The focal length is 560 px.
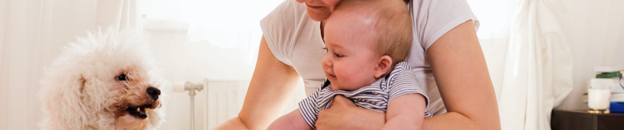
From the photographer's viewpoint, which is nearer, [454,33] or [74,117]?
[74,117]

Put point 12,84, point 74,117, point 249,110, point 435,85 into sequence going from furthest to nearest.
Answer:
point 12,84 → point 249,110 → point 435,85 → point 74,117

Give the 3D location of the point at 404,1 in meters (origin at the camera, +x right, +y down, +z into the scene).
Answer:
(0.18, -0.13, 1.12)

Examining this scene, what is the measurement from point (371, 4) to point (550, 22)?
2.06 meters

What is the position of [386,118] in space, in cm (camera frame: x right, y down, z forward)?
(12, 9, 93)

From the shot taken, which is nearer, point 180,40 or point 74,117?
point 74,117

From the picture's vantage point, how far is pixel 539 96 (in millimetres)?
2699

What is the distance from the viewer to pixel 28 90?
262 centimetres

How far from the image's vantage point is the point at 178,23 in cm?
269

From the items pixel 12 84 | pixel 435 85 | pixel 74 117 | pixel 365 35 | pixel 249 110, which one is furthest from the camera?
pixel 12 84

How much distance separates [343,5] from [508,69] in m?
1.99

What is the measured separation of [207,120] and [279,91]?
4.24 ft

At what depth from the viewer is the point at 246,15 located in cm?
271

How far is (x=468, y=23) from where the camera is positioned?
3.49 ft

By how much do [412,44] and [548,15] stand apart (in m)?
1.96

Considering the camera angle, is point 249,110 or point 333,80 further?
point 249,110

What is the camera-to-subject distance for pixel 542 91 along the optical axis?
271cm

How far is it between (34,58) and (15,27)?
0.52ft

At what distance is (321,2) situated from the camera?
1.10 m

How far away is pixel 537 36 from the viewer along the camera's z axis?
2.73 meters

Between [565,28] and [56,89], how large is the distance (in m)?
2.66

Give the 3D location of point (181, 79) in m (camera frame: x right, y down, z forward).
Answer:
(-0.62, 0.07, 2.67)

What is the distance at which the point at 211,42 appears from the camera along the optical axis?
2.70 m
